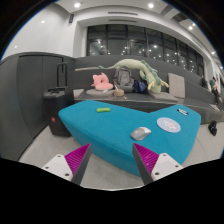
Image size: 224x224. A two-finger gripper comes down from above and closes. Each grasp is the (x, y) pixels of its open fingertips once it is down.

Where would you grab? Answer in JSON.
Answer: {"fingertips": [[130, 132], [142, 140]]}

